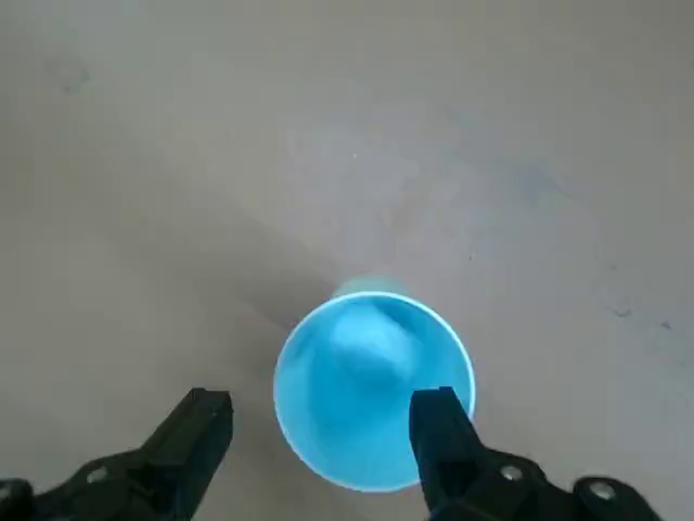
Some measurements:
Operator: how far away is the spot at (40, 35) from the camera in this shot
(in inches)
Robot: The depth is 12 in.
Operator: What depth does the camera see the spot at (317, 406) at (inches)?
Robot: That's 8 in.
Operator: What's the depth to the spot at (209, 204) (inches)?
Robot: The depth is 13 in.
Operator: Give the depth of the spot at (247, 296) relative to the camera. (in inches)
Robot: Depth: 13 in.
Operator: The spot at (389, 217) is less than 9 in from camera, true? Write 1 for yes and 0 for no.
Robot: 0
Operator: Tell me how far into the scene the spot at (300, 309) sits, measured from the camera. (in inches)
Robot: The depth is 13 in.
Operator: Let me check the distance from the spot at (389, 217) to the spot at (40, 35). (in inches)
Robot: Approximately 12 in.
